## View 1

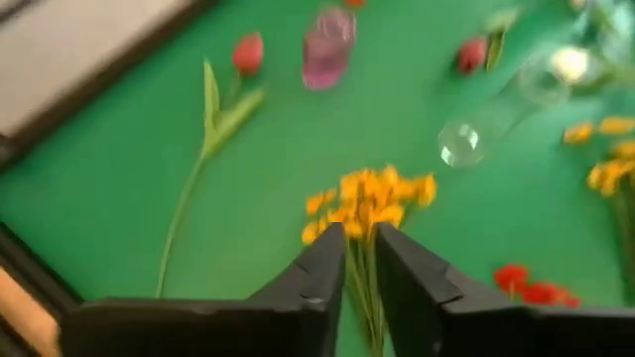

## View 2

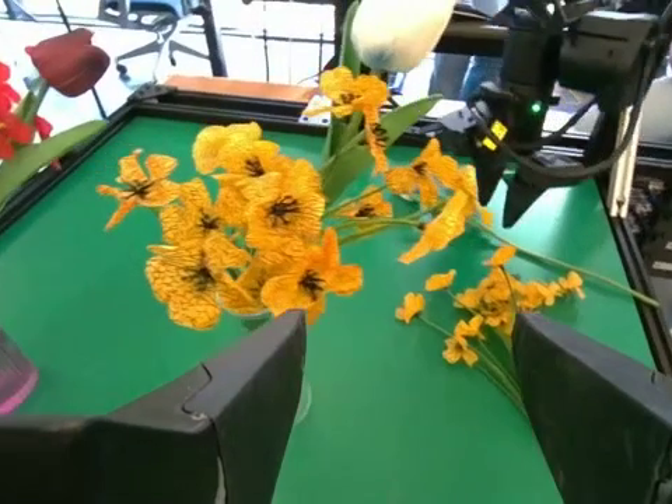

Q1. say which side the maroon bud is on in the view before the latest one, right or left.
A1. Right.

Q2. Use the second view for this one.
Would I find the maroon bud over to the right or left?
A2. Left.

